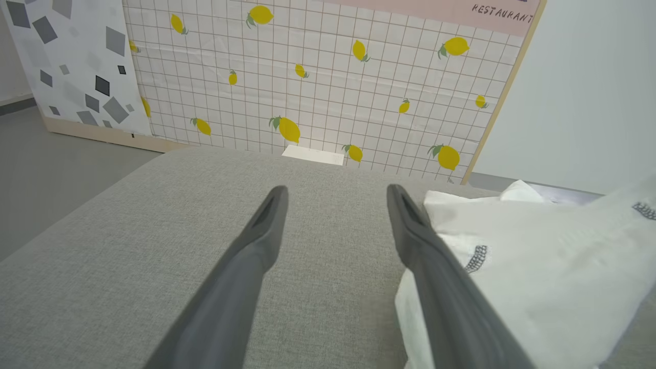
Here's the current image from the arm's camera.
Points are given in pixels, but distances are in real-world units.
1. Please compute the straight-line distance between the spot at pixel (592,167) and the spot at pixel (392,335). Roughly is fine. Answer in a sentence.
My estimate is 133 centimeters.
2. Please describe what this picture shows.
A two-fingered gripper is positioned over a grey surface with a pale fabric item on the right, in front of an upright panel decorated with a grid and lemons.
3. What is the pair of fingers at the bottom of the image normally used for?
Gripping and holding objects.
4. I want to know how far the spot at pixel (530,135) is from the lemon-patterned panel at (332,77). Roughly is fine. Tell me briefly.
Around 81 centimeters, point to point.
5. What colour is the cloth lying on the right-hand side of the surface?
The cloth is white.
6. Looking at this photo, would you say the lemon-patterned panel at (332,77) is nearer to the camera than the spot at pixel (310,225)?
nope
